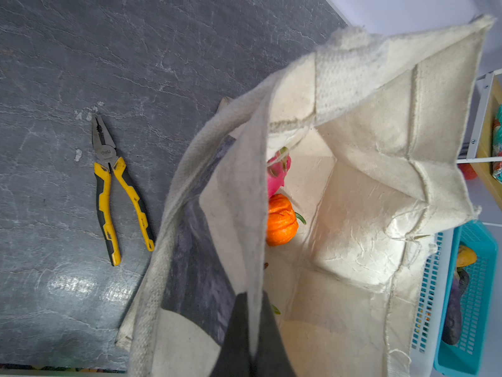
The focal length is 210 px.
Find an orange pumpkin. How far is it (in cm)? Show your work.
Pixel: (282, 225)
Opposite edges: (281, 244), (285, 196)
Span in the image = sqrt((285 - 281)**2 + (244 - 196)**2) = 48 px
Actual span ~ 6.8 cm
Depth = focal length * actual span / span in the image = 210 * 6.8 / 48 = 29.8 cm
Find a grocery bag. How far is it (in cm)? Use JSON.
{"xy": [343, 112], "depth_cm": 10.2}
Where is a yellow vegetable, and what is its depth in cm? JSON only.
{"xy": [467, 255], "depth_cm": 60.7}
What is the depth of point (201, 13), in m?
0.336
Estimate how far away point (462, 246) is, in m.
0.623
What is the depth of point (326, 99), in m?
0.095
